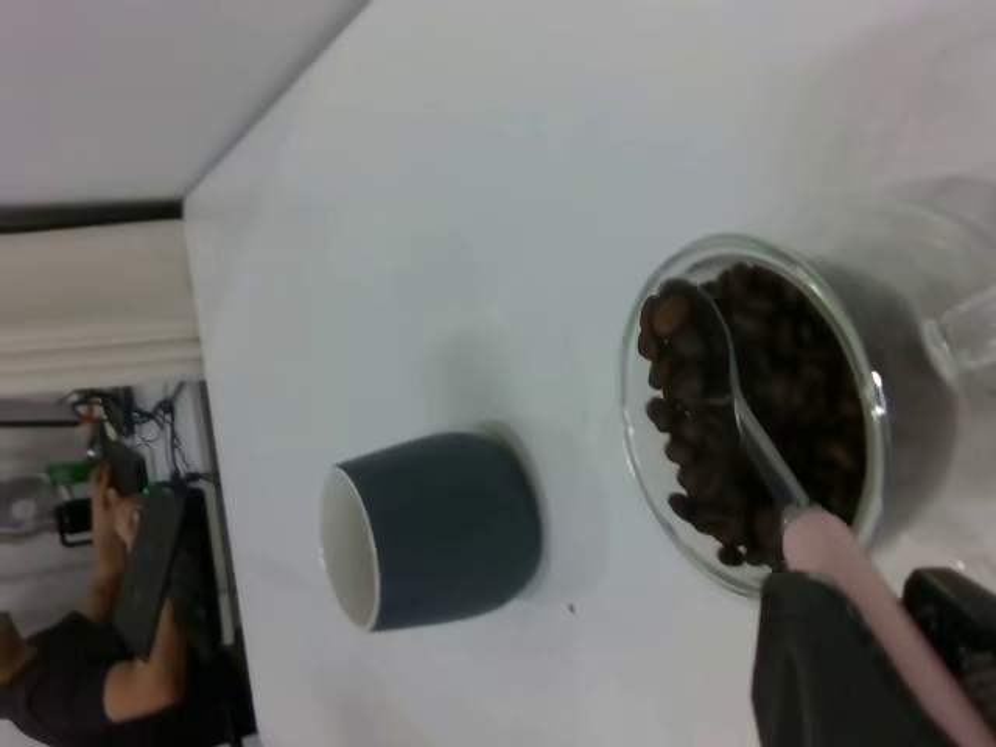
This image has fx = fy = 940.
Ignore everything else; how wide is the grey cup at pixel [436, 529]? I need it in mm. Digits only.
112

Order the coffee cup at pixel [778, 413] and the grey cup at pixel [436, 529] by distance to the camera: which is closest?
coffee cup

